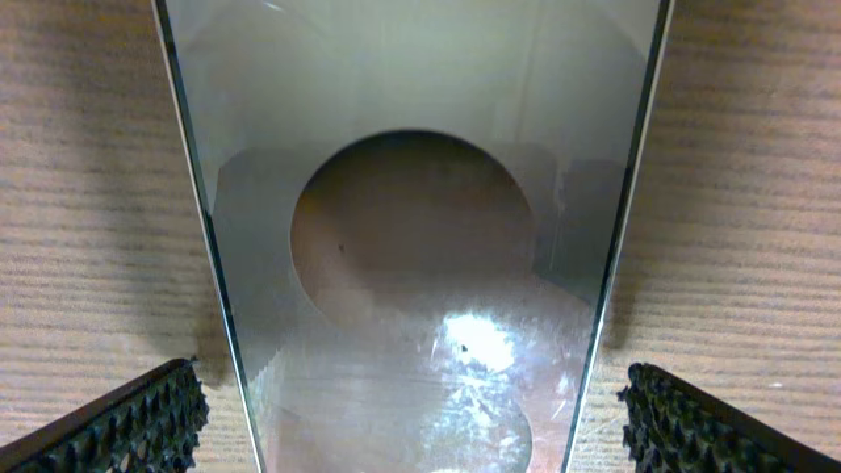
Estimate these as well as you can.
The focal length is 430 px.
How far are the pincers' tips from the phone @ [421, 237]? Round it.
3 cm.
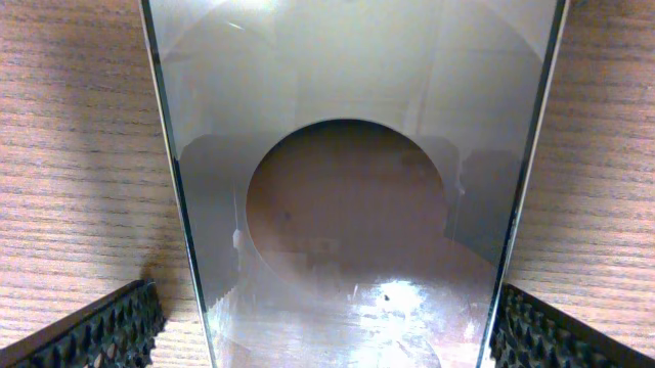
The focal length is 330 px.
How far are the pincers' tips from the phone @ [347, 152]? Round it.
5 cm.
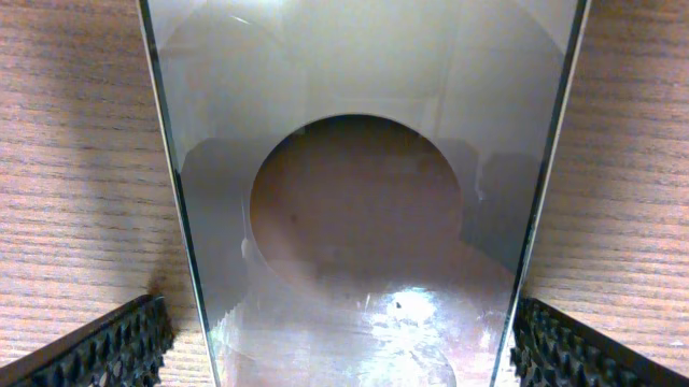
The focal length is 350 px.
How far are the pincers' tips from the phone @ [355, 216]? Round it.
3 cm.
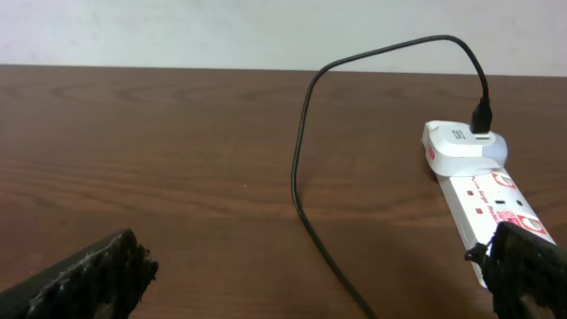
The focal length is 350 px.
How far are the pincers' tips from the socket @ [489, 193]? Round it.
27 cm.
